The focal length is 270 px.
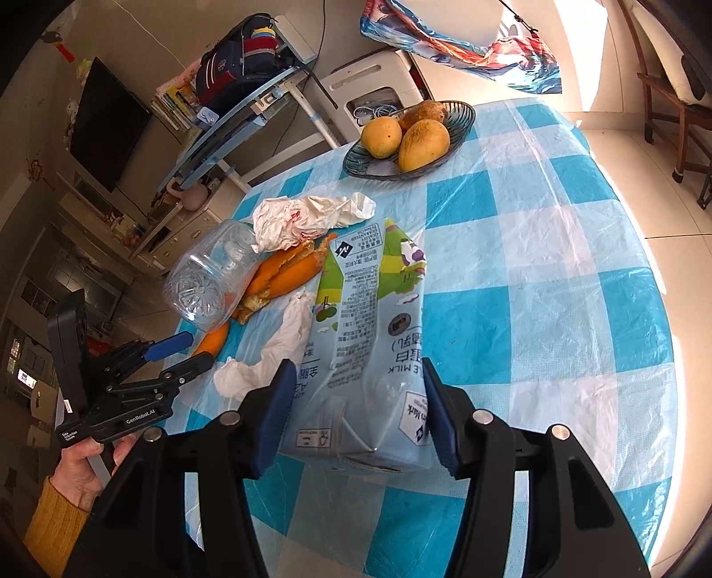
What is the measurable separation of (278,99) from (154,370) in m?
1.737

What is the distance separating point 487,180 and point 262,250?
0.618 feet

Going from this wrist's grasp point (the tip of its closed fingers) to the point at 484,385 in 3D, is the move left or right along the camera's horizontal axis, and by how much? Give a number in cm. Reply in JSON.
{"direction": "right", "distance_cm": 6.0}

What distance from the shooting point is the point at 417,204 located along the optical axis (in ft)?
0.685

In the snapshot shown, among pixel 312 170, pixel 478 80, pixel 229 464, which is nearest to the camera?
pixel 229 464

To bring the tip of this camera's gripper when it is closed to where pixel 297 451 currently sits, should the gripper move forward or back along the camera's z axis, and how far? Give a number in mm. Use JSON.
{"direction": "back", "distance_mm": 42}

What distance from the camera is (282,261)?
22.1 centimetres

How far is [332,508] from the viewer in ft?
0.386

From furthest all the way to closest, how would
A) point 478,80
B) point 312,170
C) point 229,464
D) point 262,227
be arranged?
point 478,80 → point 312,170 → point 262,227 → point 229,464

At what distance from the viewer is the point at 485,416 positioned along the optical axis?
72mm

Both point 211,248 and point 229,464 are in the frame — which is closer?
point 229,464

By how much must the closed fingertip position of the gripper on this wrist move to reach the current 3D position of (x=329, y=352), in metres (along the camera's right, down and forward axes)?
(-0.013, -0.013, -0.014)

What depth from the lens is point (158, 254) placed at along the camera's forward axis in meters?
1.793

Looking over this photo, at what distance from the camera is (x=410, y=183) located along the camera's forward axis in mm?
228

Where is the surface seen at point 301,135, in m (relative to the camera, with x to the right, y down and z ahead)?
(-0.269, -0.792, 1.145)

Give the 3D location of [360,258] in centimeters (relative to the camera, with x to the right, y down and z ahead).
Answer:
(0.2, -2.0, 14.0)

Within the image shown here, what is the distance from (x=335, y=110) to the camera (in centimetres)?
84.5

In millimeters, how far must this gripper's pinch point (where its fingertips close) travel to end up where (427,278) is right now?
76

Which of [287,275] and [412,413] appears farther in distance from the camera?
[287,275]

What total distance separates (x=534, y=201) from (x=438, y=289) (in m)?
0.094

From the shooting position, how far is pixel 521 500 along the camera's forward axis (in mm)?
76

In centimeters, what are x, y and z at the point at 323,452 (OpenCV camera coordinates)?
(-1.1, 5.2, 8.1)

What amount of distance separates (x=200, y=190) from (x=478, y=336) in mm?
1565

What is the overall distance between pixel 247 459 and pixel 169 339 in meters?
0.241

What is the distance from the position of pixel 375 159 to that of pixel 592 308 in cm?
25.9

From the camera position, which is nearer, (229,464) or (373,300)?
(229,464)

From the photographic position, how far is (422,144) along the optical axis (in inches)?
8.05
